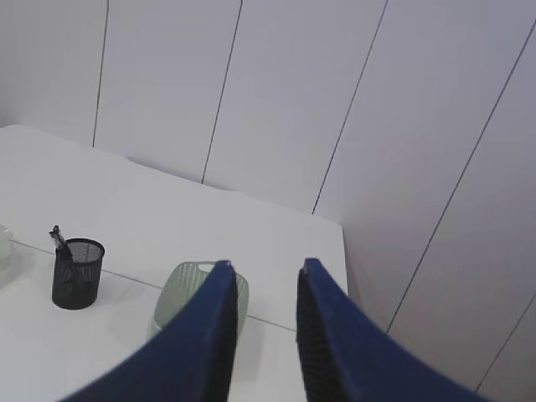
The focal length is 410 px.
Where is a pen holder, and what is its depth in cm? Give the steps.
Pixel: (77, 275)
Endpoints: (70, 309), (82, 239)
Span in pixels = √((82 − 70)² + (309 − 239)²) = 71 px
True span ≈ 12.9 cm
Depth = focal length × true span / span in pixels = 410 × 12.9 / 71 = 74.5 cm
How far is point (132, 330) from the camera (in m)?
0.761
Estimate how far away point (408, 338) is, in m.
1.528
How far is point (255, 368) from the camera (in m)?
0.753
